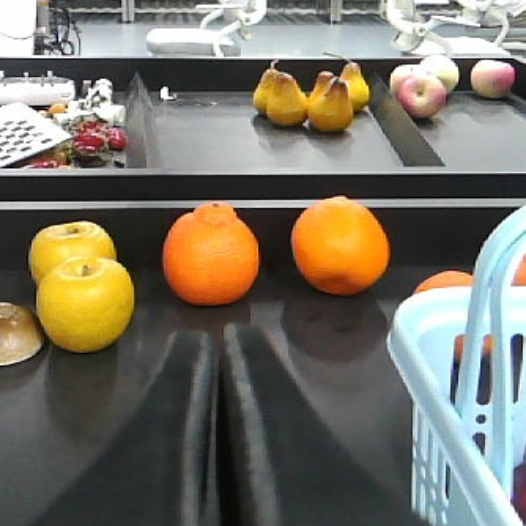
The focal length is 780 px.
Input: gripper aperture needed for the orange at [339, 241]?
Output: about 8.7 centimeters
